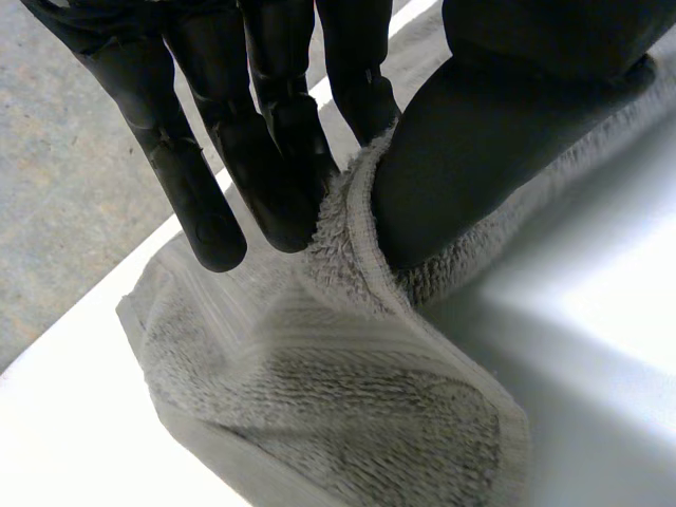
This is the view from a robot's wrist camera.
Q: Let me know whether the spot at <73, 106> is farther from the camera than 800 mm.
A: nope
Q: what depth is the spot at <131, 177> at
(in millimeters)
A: 575
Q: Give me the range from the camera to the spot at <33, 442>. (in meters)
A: 0.327
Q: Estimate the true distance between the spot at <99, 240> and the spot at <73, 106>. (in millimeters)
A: 177
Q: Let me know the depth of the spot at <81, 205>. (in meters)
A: 0.555
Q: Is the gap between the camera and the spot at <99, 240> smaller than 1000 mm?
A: yep
